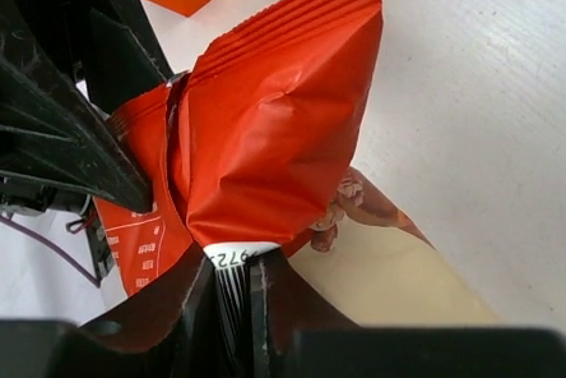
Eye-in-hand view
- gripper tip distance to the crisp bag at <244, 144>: 4.4 cm
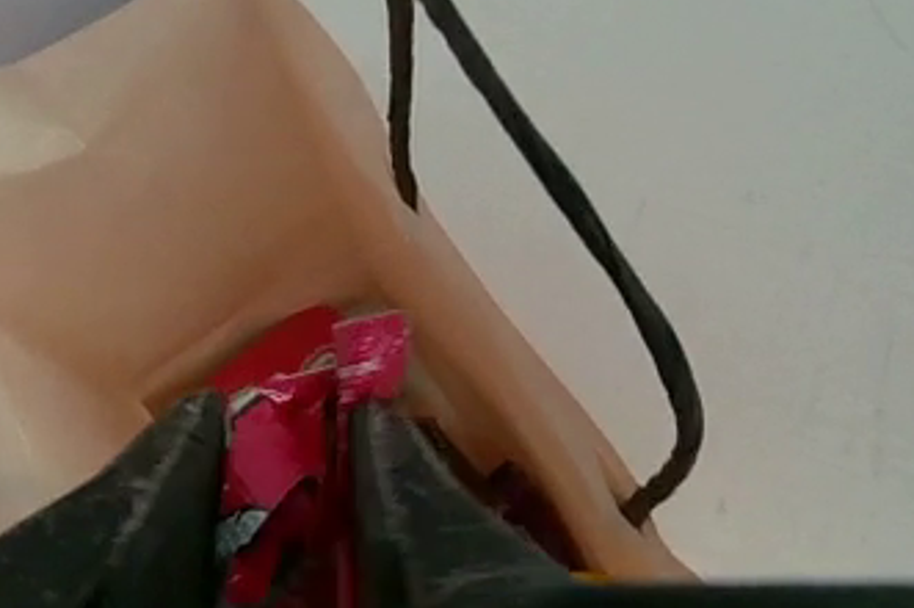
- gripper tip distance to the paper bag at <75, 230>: 15.7 cm
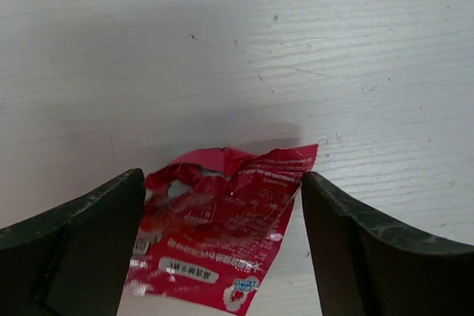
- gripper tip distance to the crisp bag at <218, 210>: 1.9 cm
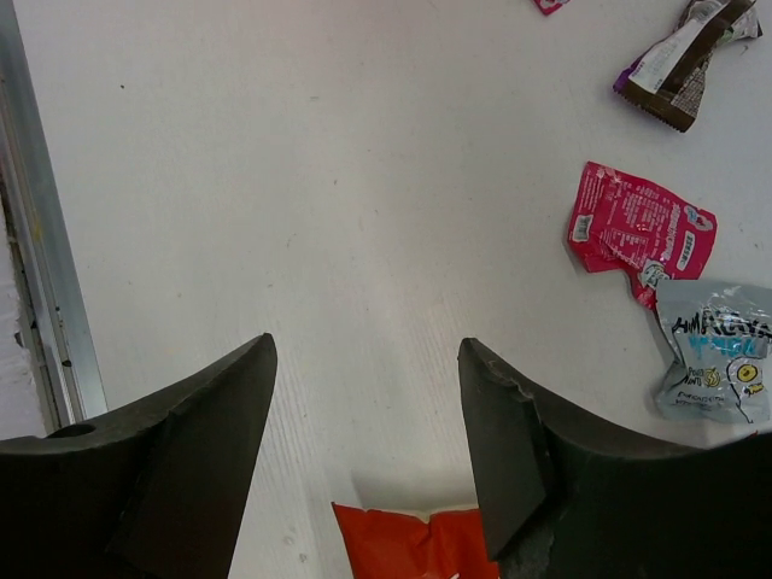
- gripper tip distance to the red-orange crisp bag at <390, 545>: 17.3 cm
